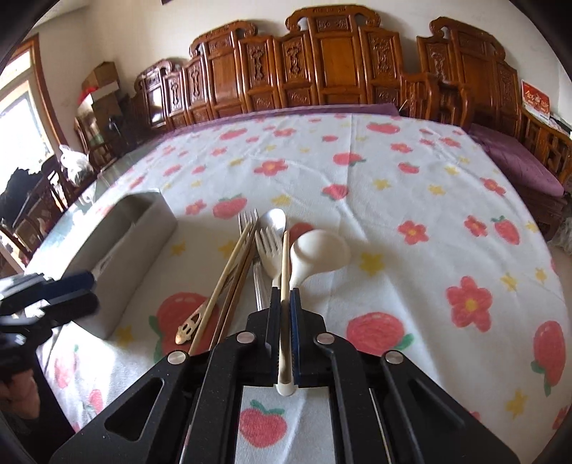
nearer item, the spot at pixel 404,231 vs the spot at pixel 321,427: The spot at pixel 321,427.
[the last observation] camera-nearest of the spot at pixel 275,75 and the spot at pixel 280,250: The spot at pixel 280,250.
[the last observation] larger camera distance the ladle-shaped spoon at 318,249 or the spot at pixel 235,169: The spot at pixel 235,169.
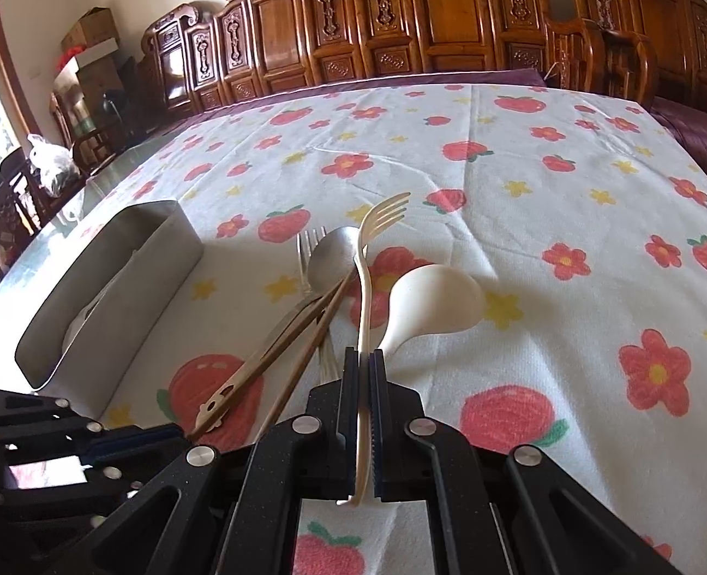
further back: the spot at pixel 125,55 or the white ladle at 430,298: The spot at pixel 125,55.
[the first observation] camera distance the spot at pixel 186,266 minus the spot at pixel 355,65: -60 centimetres.
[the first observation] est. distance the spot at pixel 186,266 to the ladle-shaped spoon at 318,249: 15 centimetres.
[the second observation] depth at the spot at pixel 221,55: 121 centimetres.
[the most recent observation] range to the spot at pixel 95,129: 129 centimetres.
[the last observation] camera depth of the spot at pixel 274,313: 22 centimetres.
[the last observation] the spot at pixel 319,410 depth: 9 centimetres.
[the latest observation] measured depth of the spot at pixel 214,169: 44 centimetres.
